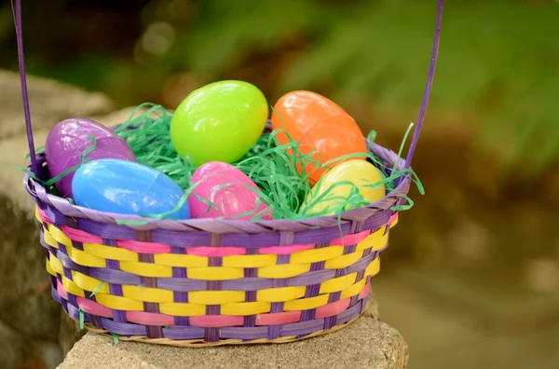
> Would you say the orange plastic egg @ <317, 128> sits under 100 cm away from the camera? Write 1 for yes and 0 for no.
1
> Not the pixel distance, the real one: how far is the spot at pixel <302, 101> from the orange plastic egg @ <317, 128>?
2.3 cm
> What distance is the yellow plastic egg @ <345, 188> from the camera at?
49.2 cm
